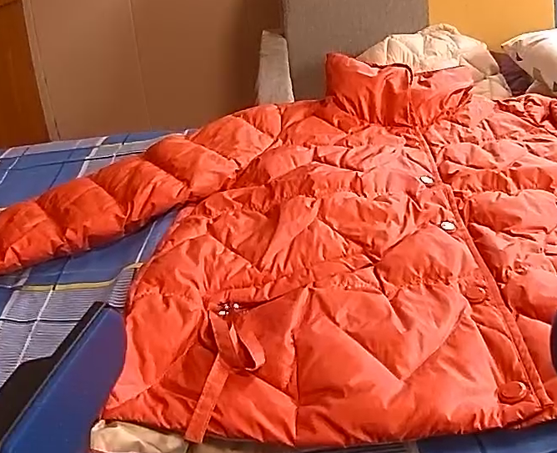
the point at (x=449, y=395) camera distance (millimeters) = 265
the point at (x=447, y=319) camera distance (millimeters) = 323
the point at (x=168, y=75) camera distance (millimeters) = 1674
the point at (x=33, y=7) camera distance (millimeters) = 1547
